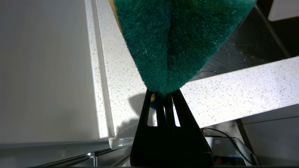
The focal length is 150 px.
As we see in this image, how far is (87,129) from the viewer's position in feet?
0.921

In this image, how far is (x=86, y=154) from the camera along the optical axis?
290 millimetres

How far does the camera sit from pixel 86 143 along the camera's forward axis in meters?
0.276

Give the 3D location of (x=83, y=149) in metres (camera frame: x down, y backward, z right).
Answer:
(0.115, -0.273, -0.122)

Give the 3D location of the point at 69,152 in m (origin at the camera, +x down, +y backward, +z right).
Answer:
(0.107, -0.243, -0.130)

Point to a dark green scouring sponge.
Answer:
(177, 39)

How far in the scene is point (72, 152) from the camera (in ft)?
0.820

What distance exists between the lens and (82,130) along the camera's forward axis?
27.0 centimetres

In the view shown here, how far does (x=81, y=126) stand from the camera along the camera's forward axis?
27.0 cm

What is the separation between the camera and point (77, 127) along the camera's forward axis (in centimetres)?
26.4

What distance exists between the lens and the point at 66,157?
237 mm
